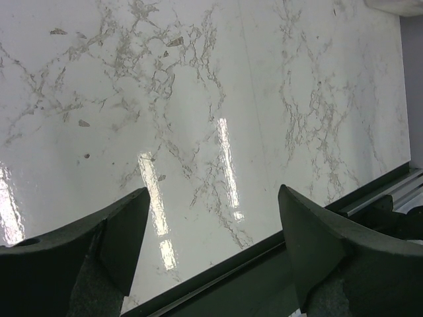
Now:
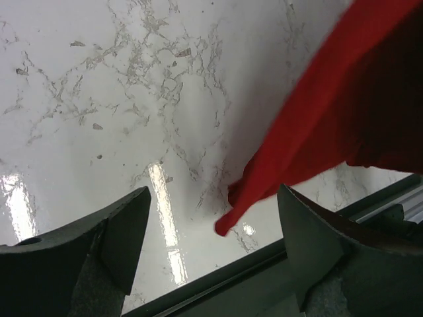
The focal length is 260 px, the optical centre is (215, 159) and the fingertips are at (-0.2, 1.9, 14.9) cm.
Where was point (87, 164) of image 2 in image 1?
[74, 164]
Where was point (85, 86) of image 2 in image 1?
[69, 79]
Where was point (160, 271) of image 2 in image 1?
[154, 272]
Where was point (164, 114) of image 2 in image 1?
[155, 109]
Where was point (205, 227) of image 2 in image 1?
[199, 225]
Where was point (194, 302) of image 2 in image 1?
[189, 301]
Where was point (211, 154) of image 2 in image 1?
[205, 150]
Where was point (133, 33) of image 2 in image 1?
[121, 20]
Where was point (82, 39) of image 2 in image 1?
[64, 26]
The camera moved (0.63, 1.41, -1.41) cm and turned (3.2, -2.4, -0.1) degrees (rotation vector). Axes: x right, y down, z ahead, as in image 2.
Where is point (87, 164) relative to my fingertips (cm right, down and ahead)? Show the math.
Same point in image 1: (74, 164)
Lens distortion: small
Corrected for the turn = (74, 164) rotated by (-3.2, 2.4, 0.1) degrees = (87, 178)
Disparity in y = 178 - 164 = 14 px
Pixels from centre = 178 - 159 = 19 px
Depth = (focal length * move down - pixels from centre * move ahead) / disparity = (260 * 1.41 - 19 * (-1.41)) / 14 = (366.6 - (-26.79)) / 14 = 393.39 / 14 = 28.1 cm
Right of the camera = (x - centre x) * depth / focal length = (87 - 215) * 28.1 / 260 = -13.8 cm
Down from the camera = (y - centre y) * depth / focal length = (164 - 159) * 28.1 / 260 = 0.5 cm
Offset = (right, down, depth) - fingertips = (-13.8, 0.5, 28.1) - (-0.2, 1.9, 14.9) = (-13.6, -1.4, 13.2) cm
Would the fingertips close on that exact spot? no
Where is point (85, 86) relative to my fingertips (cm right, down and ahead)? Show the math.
Same point in image 1: (69, 79)
Lens distortion: small
Corrected for the turn = (69, 79) rotated by (-3.2, 2.4, 0.1) degrees = (85, 96)
Disparity in y = 96 - 86 = 10 px
Pixels from centre = 96 - 159 = -63 px
Depth = (focal length * move down - pixels from centre * move ahead) / disparity = (260 * 1.41 - (-63) * (-1.41)) / 10 = (366.6 - 88.83) / 10 = 277.77 / 10 = 27.8 cm
Right of the camera = (x - centre x) * depth / focal length = (85 - 215) * 27.8 / 260 = -13.9 cm
Down from the camera = (y - centre y) * depth / focal length = (86 - 159) * 27.8 / 260 = -7.8 cm
Offset = (right, down, depth) - fingertips = (-13.9, -7.8, 27.8) - (-0.2, 1.9, 14.9) = (-13.7, -9.7, 12.9) cm
Would the fingertips close on that exact spot? no
